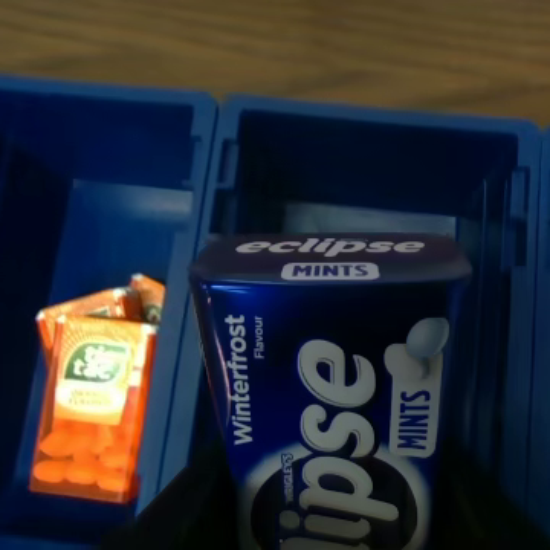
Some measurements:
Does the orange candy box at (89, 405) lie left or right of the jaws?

Left.

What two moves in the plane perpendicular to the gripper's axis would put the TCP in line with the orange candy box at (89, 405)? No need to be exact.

9 cm to the left / 4 cm down.

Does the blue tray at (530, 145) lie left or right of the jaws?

Right.

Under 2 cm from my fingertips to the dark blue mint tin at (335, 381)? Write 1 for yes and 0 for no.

0

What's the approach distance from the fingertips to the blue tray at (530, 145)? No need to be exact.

8 cm.

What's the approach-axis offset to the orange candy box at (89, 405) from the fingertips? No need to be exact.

5 cm.

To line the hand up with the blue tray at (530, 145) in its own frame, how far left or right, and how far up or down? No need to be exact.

5 cm to the right / 4 cm up.

